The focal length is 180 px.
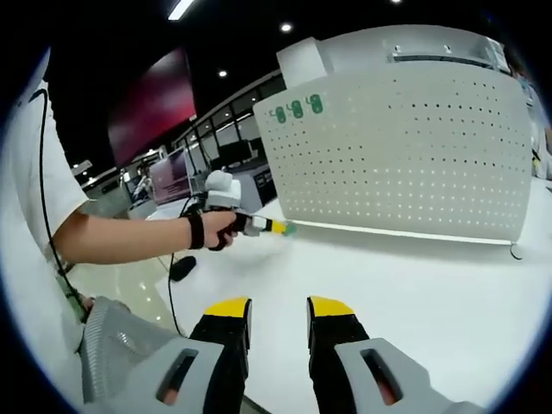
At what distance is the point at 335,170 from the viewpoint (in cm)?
39.8

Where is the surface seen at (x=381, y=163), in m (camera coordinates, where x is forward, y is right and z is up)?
(0.321, 0.209, 0.102)

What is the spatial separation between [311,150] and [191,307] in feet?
1.47

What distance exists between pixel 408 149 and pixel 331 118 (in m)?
0.17

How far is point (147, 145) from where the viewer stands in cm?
58.1

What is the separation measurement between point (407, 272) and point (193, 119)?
0.73 meters

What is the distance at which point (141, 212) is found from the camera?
126.71 inches

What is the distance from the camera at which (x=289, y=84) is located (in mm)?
2330

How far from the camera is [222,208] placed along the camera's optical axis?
1.127 feet

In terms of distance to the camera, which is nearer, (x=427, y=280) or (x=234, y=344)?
(x=234, y=344)

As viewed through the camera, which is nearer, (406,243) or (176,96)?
(406,243)

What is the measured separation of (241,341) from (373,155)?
0.38 m

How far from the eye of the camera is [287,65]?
7.126 ft

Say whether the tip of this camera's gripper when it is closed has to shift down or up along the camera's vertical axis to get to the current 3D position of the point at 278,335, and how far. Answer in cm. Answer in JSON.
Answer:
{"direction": "down", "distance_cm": 13.0}

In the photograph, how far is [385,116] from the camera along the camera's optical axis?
26.8cm

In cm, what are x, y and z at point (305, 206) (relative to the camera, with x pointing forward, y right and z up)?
(50.5, 7.4, 1.8)

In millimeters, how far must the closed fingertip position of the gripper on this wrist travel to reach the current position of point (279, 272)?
256

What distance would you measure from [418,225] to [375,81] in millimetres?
314

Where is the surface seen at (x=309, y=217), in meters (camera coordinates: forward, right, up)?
(0.516, 0.086, -0.013)

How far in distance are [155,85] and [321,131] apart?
2.198 ft

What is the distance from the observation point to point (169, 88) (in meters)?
0.47

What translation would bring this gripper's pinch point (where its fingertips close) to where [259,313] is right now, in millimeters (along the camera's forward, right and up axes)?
(153, -46, -119)

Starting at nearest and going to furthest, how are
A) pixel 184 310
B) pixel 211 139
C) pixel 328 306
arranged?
pixel 328 306 < pixel 184 310 < pixel 211 139

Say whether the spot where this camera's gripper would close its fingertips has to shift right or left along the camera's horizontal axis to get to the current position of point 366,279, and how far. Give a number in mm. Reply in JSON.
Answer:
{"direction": "right", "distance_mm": 146}

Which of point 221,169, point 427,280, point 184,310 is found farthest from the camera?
point 221,169

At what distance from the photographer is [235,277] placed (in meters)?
0.39

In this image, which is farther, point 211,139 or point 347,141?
point 211,139
